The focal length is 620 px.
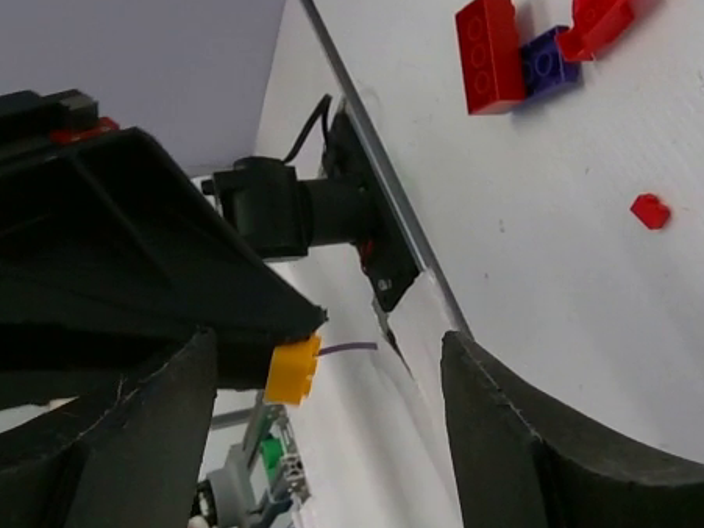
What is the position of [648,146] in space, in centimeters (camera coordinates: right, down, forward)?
(14.4, -5.7, 29.7)

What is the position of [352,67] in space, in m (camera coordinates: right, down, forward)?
(0.000, -0.190, 0.594)

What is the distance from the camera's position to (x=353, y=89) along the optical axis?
596 millimetres

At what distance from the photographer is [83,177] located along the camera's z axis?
158mm

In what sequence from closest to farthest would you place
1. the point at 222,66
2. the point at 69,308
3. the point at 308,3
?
1. the point at 69,308
2. the point at 308,3
3. the point at 222,66

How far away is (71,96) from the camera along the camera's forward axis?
0.173 meters

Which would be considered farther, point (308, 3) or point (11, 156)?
point (308, 3)

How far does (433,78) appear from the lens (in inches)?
18.28

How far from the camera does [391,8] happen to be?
0.511 m

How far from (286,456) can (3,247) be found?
32.78 inches

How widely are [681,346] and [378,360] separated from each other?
1.174 ft

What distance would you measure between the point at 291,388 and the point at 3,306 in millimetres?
69

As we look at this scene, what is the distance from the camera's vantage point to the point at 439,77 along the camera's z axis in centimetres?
45.7

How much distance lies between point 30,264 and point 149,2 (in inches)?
23.80

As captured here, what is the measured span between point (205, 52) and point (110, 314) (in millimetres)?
667

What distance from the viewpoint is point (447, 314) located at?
18.84 inches

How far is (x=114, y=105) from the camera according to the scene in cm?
76.3

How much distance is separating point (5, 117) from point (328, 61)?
0.499 m

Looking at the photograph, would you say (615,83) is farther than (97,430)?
Yes

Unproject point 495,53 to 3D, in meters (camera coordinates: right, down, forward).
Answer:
(0.081, -0.119, 0.347)

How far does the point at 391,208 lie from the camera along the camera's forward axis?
1.739ft

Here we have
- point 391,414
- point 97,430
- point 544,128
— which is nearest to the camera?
point 97,430

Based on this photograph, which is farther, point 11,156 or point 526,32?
point 526,32
